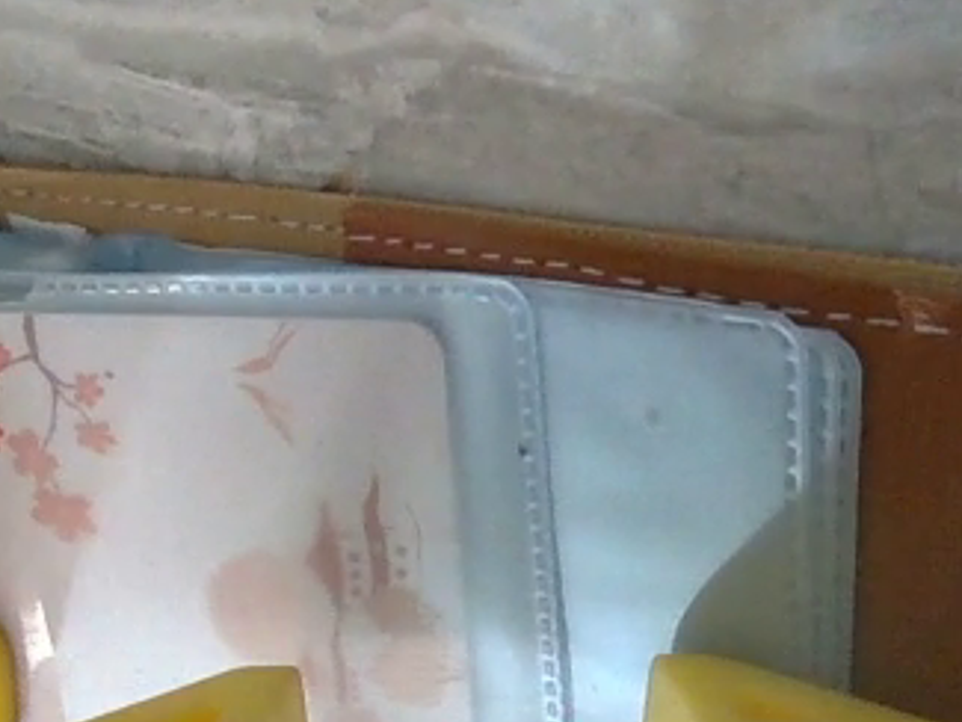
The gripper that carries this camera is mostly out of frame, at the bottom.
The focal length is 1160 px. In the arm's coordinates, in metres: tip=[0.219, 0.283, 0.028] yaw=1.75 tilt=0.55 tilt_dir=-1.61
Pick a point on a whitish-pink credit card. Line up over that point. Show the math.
Whitish-pink credit card: at (232, 510)
Spot straight below the gripper: (523, 666)
Gap right in the image ≈ -0.027 m
Gap up in the image ≈ 0.010 m
Image right, in the arm's axes = (cos(yaw), sin(yaw)) = (cos(1.75), sin(1.75)) = (-0.178, 0.984)
Image up, in the arm's axes = (-sin(yaw), cos(yaw)) = (-0.984, -0.178)
Move = gap right · image right + gap up · image up = -0.027 · (-0.178, 0.984) + 0.010 · (-0.984, -0.178) = (-0.005, -0.028) m
Goal = tip + move = (0.219, 0.283) + (-0.005, -0.028) = (0.214, 0.255) m
Length of the move = √((-0.005)² + (-0.028)²) = 0.028 m
Lined up before the move (within 0.02 m)? 0.028 ≥ 0.02, so no
